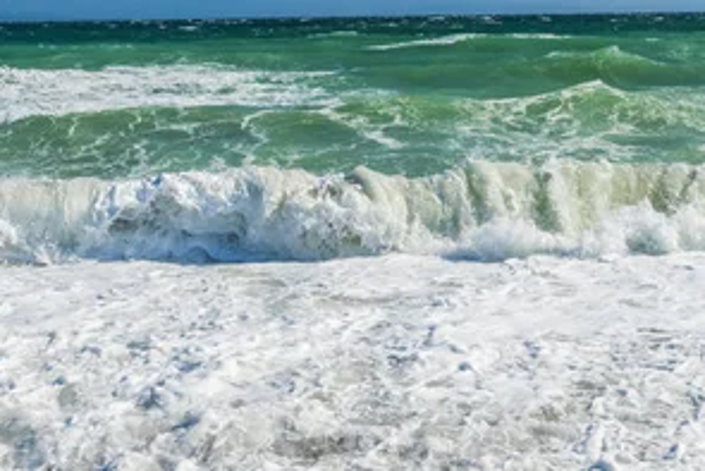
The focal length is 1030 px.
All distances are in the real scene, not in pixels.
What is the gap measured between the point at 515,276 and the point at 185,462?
409 cm

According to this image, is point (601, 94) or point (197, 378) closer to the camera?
point (197, 378)

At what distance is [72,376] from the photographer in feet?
21.6

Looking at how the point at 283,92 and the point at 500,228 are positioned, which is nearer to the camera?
the point at 500,228

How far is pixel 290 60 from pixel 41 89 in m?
7.25

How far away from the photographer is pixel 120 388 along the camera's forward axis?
635cm

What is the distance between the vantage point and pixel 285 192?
35.6 ft

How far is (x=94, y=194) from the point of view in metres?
11.4

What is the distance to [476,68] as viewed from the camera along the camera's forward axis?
24.1 metres

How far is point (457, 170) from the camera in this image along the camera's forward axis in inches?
447

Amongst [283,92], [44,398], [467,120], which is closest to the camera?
[44,398]

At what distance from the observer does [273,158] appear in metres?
13.8

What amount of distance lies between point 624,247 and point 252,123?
26.6 ft

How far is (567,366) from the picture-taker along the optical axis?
630 centimetres

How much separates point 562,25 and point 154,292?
158ft

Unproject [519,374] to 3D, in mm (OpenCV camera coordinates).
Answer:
(1028, 854, 6222)

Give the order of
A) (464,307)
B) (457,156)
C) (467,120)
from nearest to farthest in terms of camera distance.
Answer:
(464,307)
(457,156)
(467,120)

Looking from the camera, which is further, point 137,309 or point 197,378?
point 137,309

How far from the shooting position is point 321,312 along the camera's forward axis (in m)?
7.82

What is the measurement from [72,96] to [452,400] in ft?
53.4

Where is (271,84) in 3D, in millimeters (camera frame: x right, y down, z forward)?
(-1637, -3110, 21779)

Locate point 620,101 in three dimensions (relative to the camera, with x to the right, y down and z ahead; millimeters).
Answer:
(4663, -2348, 17543)

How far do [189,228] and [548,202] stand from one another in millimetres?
3727
